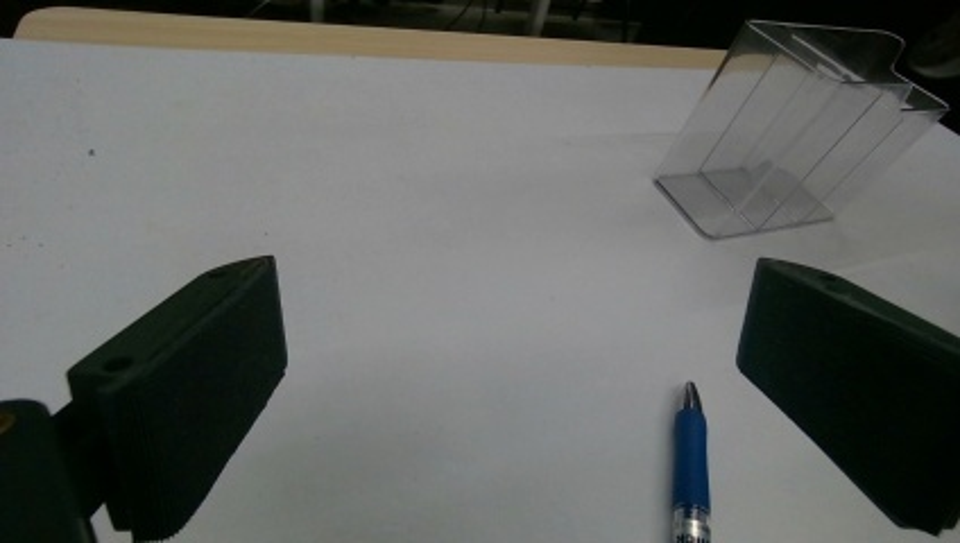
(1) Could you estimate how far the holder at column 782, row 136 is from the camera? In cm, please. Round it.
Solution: approximately 24 cm
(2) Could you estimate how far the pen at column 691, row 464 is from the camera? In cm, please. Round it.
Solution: approximately 18 cm
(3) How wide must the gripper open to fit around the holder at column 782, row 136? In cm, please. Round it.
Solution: approximately 16 cm
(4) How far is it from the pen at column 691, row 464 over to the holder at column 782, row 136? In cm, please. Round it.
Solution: approximately 17 cm
